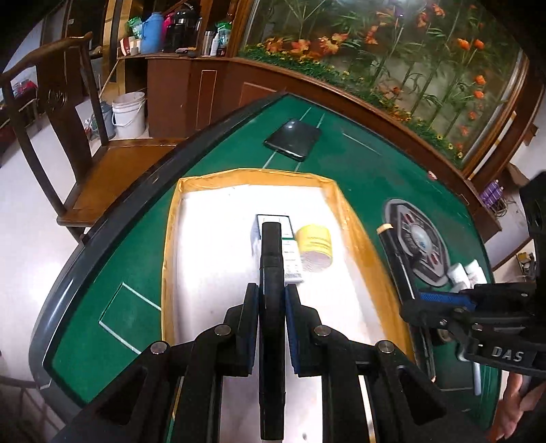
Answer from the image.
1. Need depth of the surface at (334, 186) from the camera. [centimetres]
24.0
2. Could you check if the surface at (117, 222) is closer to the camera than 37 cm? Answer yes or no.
yes
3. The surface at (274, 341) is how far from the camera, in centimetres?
10.1
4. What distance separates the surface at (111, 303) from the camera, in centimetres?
13.9
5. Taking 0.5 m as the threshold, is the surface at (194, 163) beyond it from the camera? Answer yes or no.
no
